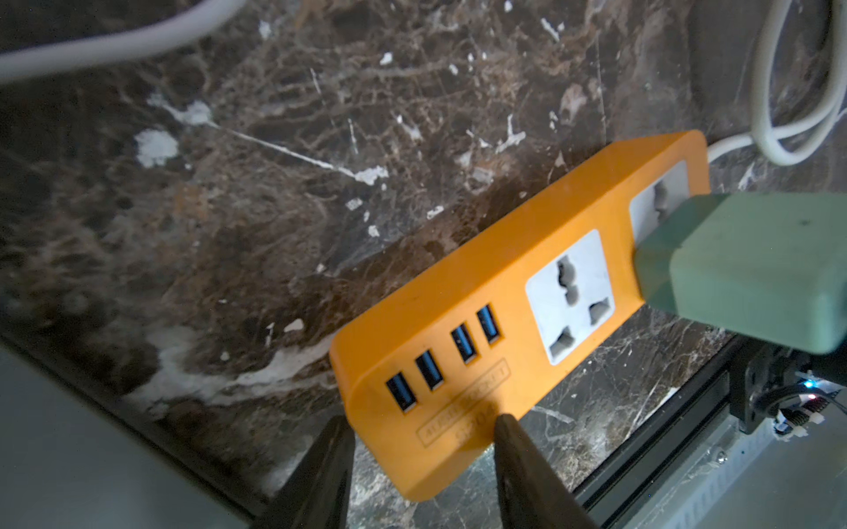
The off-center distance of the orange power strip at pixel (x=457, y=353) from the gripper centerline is 11 mm to the right.
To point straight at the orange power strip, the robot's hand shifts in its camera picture up.
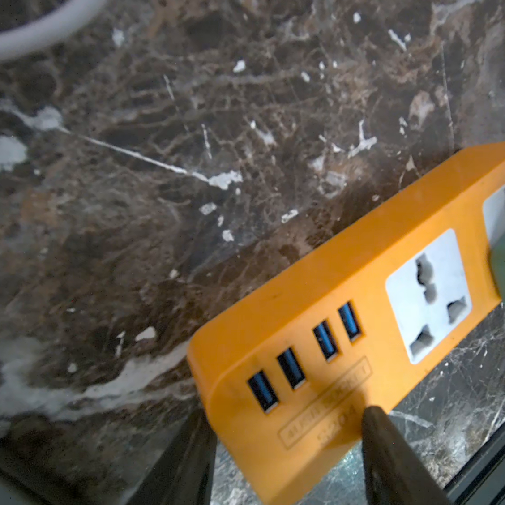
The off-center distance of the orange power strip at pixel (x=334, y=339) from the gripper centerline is 15 mm to the right.
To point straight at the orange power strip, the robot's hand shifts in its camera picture up.
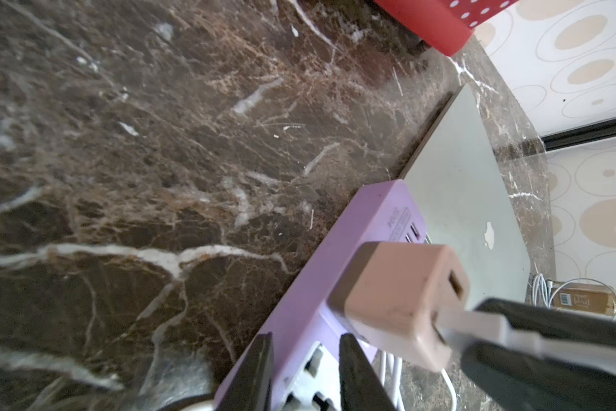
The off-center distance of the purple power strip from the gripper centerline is 47 mm to the right.
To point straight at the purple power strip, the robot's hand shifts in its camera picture up.
